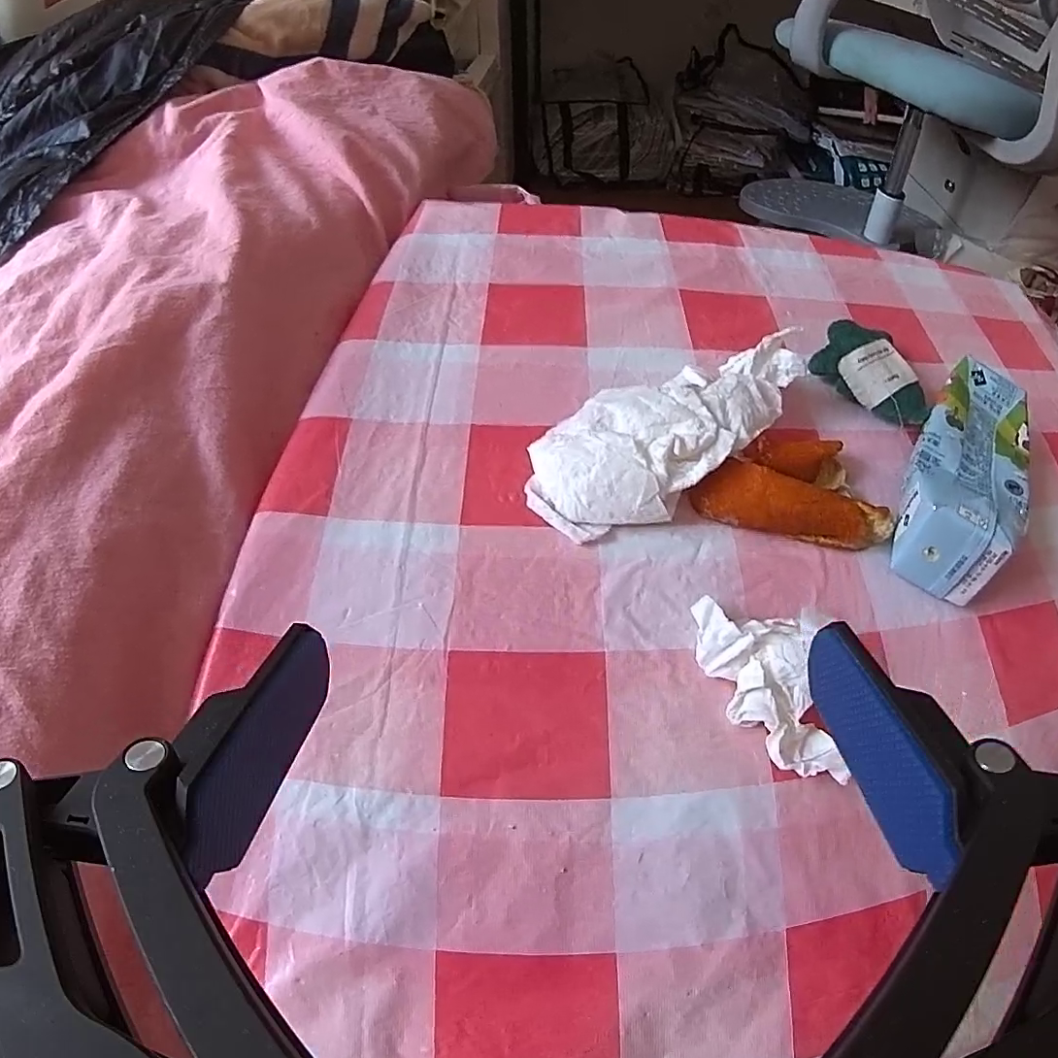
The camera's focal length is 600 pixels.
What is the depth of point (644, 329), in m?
0.31
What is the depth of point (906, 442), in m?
0.27
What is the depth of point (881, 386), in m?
0.27
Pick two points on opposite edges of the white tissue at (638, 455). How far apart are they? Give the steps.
Real span ≈ 11.8 cm
Endpoints: (525, 493), (781, 408)
Apparent span = √((781 - 525)² + (493 - 408)²) = 270 px
